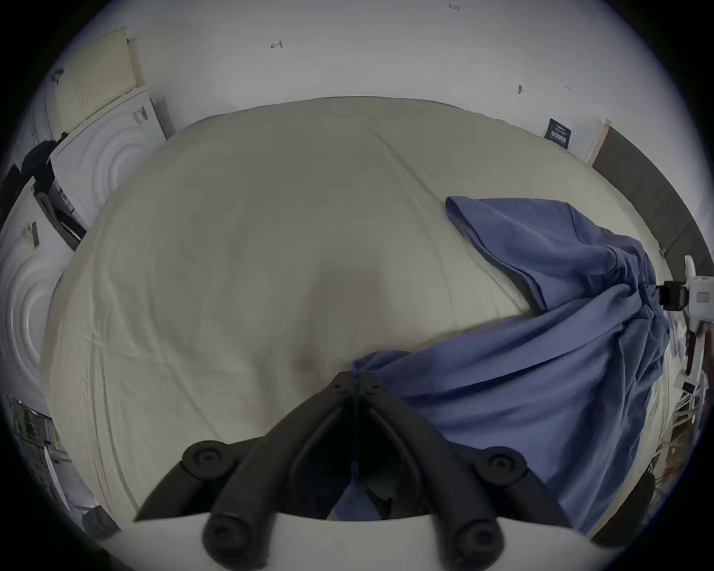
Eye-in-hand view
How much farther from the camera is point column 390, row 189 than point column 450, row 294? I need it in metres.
0.059 meters
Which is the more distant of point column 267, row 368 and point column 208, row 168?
Point column 208, row 168
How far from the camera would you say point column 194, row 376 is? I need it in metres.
0.109 meters
